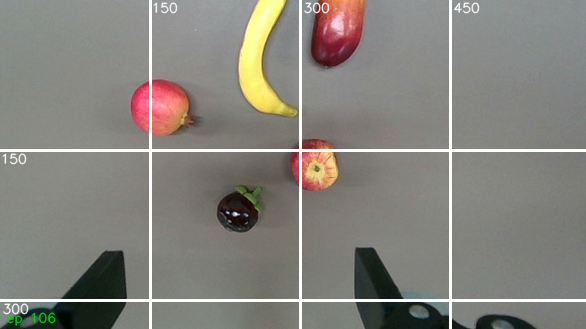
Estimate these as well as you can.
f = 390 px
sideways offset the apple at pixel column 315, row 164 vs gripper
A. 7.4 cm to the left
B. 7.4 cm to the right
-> B
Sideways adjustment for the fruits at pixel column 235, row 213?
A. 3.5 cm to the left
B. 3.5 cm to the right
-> A
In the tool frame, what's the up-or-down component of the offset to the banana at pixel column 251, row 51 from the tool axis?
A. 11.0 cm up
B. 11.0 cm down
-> A
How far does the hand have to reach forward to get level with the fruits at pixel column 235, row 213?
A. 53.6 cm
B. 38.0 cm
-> B
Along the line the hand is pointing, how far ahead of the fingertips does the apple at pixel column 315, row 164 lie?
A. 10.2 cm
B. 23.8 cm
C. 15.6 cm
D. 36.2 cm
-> D
